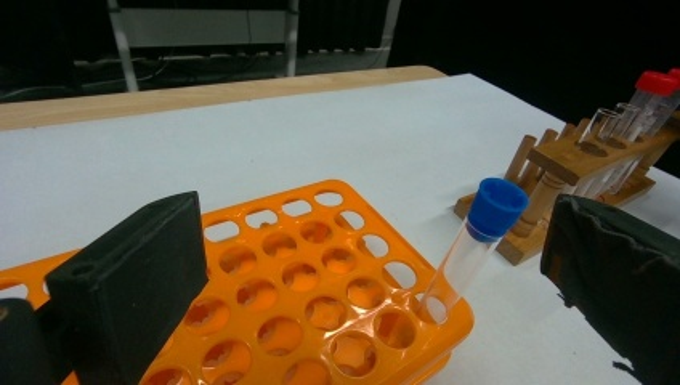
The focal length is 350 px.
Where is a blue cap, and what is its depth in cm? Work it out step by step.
Pixel: (501, 199)
Edge pixels: (484, 242), (508, 182)
Span in pixels = √((508 − 484)² + (242 − 182)²) = 65 px
Actual span ≈ 2.2 cm
Distance from the camera = focal length × actual span / span in pixels = 350 × 2.2 / 65 = 11.8 cm
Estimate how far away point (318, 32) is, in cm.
225.6
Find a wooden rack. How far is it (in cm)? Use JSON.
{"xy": [555, 164], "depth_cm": 22.0}
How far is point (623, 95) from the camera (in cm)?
83.0
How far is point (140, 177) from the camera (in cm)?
27.7
